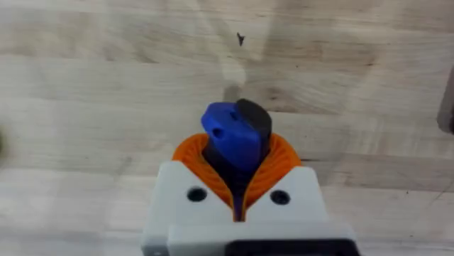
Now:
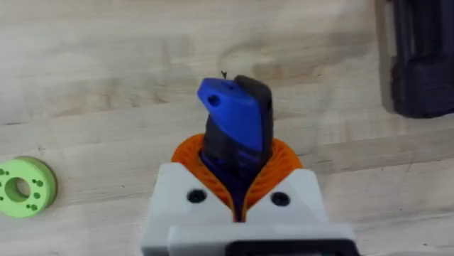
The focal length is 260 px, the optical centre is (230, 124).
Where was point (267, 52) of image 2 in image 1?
[309, 18]
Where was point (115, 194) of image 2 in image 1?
[76, 165]
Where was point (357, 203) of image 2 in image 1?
[364, 222]
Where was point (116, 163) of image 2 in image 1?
[80, 129]
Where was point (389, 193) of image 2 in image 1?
[405, 218]
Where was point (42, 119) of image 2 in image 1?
out of view
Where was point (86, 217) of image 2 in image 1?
[39, 184]
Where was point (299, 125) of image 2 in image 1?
[324, 125]
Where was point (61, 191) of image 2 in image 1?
[5, 151]
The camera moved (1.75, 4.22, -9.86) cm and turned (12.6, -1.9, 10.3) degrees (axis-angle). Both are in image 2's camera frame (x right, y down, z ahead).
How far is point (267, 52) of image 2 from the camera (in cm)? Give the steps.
Match in image 1: (309, 18)
Lens distortion: small
With the camera's turn undone = (309, 18) rotated by (-12.6, 1.9, -10.3) degrees = (299, 67)
Parallax in x = 299 - 267 = 32 px
Pixels from centre = 299 - 230 = 69 px
Depth = (focal length * move right - pixels from centre * move ahead) / parallax = (260 * 1.75 - 69 * (-9.86)) / 32 = (455 - (-680.34)) / 32 = 1135.34 / 32 = 35.5 cm
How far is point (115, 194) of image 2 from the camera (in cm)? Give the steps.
Match in image 1: (76, 165)
Lens distortion: small
With the camera's turn undone = (76, 165) rotated by (-12.6, 1.9, -10.3) degrees = (92, 254)
Parallax in y = 254 - 194 = 60 px
Pixels from centre = 254 - 124 = 130 px
Depth = (focal length * move down - pixels from centre * move ahead) / parallax = (260 * 4.22 - 130 * (-9.86)) / 60 = (1097.2 - (-1281.8)) / 60 = 2379 / 60 = 39.6 cm
